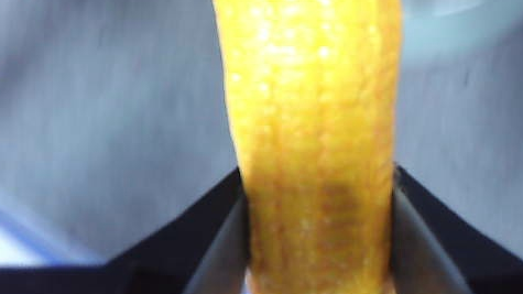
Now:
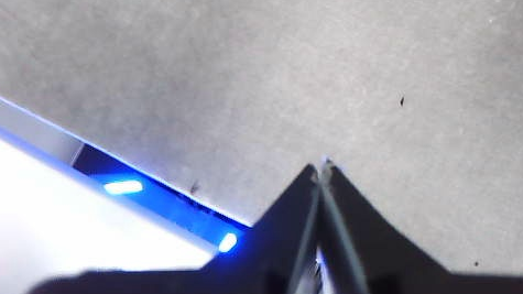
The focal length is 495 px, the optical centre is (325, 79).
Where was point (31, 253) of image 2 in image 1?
out of view
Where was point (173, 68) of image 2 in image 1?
hidden
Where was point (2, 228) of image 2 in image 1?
out of view
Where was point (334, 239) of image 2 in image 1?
on the gripper
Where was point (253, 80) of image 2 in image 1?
hidden
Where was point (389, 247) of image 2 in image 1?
on the gripper
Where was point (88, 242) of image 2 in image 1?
out of view
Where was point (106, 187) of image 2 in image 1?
out of view
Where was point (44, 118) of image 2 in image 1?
out of view
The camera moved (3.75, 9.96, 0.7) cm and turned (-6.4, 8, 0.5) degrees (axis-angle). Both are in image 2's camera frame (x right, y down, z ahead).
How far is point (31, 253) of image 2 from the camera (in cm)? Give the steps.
In image 1: out of view, so can't triangulate
Depth ≈ 35.7 cm
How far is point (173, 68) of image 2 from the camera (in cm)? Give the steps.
In image 1: hidden, so can't triangulate
Depth ≈ 36.9 cm
